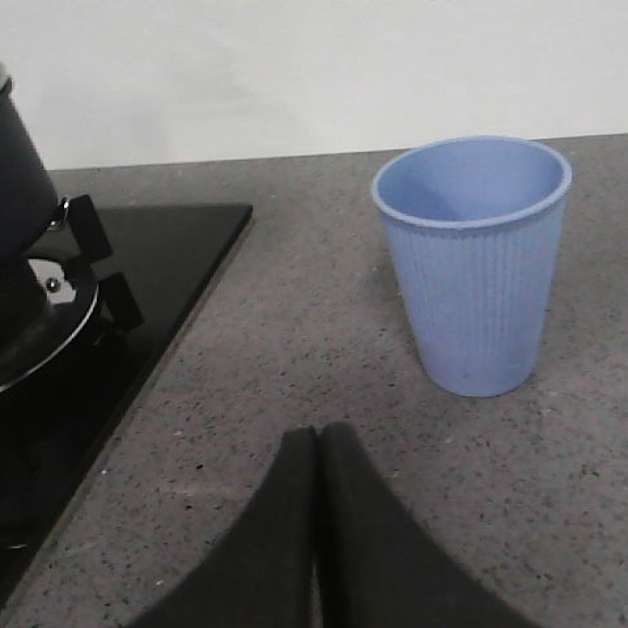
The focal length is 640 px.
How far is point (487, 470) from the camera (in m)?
0.283
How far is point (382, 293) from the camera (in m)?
0.404
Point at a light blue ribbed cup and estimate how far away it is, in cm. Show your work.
Position in the image: (472, 206)
Endpoints: (433, 379), (481, 137)
Size in the image = sqrt((481 - 433)**2 + (379 - 137)**2) = 247 px
Actual size ~ 12.0 cm
Distance = focal length * actual size / size in the image = 640 * 12.0 / 247 = 31.1 cm
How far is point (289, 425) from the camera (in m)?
0.325
